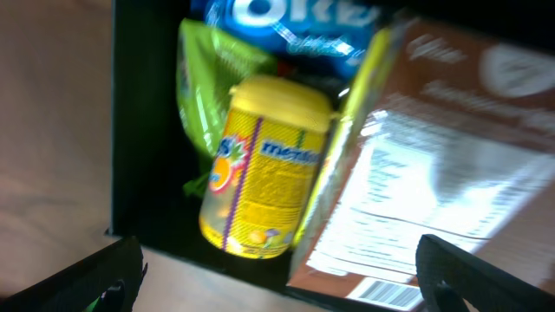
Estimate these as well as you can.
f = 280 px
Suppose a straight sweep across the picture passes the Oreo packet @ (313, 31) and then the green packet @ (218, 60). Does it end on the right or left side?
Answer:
Left
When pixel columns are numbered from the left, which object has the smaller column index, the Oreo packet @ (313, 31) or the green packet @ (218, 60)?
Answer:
The green packet
